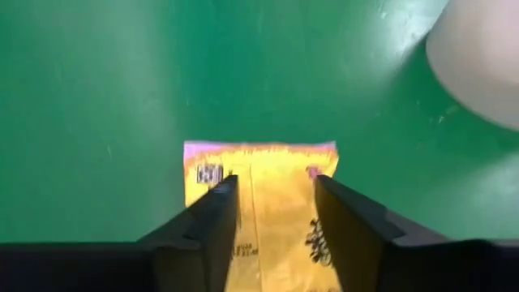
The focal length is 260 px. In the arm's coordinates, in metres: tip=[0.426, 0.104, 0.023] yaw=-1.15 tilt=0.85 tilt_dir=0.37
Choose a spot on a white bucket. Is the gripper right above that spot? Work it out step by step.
White bucket: pixel (473, 40)
Going straight down, the gripper lands at: (278, 202)
Gap right in the image: about 0.114 m
Gap up in the image: about 0.089 m
Image right, in the arm's axes = (cos(yaw), sin(yaw)) = (cos(-1.15), sin(-1.15)) = (0.408, -0.913)
Image up, in the arm's axes = (-sin(yaw), cos(yaw)) = (0.913, 0.408)
Move = gap right * image right + gap up * image up = 0.114 * (0.408, -0.913) + 0.089 * (0.913, 0.408) = (0.128, -0.068) m
Target = tip + move = (0.426, 0.104) + (0.128, -0.068) = (0.554, 0.036) m
Distance to move = sqrt(0.128^2 + (-0.068)^2) = 0.145 m
Lined up (within 0.02 m)? 0.145 >= 0.02, so no
